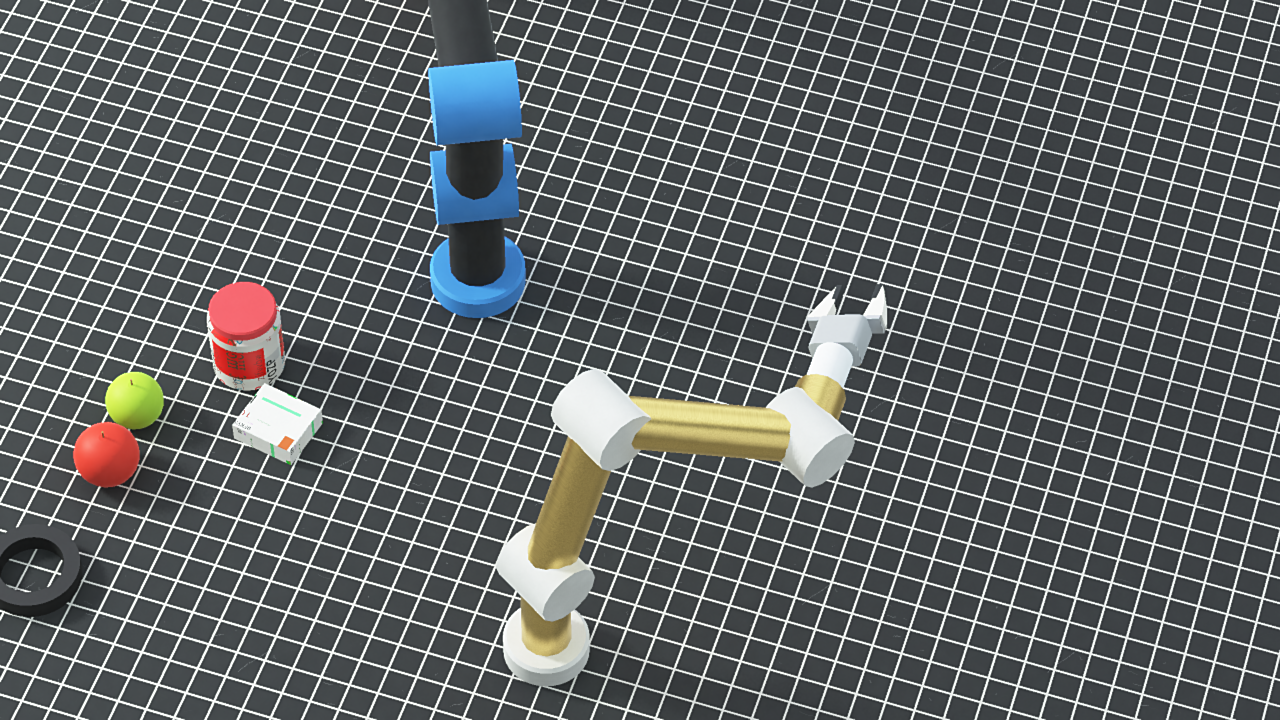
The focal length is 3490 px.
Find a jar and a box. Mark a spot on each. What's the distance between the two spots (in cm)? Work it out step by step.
Jar: at (245, 336), depth ≈ 411.2 cm
Box: at (277, 424), depth ≈ 413.3 cm
Offset across the image ≈ 11.0 cm
Depth offset = 413.3 - 411.2 = 2.1 cm
Straight-line distance = √(offset across the image² + depth offset²) = √(11.0² + 2.1²) = 11.2 cm
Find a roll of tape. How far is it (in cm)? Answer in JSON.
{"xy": [55, 590], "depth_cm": 399.3}
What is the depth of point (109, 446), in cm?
406.1
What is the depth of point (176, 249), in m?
4.328
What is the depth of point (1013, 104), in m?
4.490
